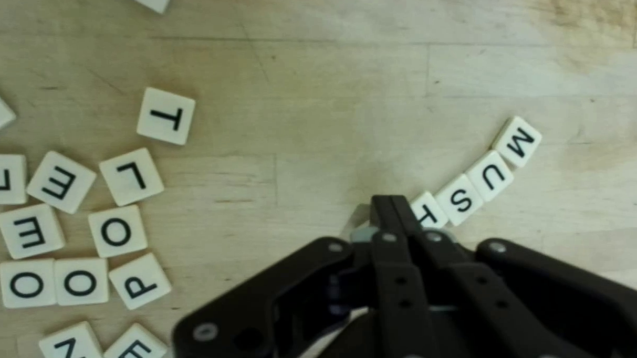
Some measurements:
> Where along the depth axis is the table near column 314, row 107, counting from the camera?
Roughly 165 mm.
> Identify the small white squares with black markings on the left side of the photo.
They are letter tiles, like those from a word game.
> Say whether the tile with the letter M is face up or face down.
Face up
> How far do you reckon the table near column 314, row 107 is from the half-covered tile near column 429, row 208?
Roughly 71 mm.
> Along the viewing direction, how far away is the point at column 539, row 331?
Roughly 77 mm.
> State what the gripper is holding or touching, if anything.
The gripper seems to be at a letter tile at the end of the row on the right, but its fingers hide most of it, so it's unclear whether it is gripping it.
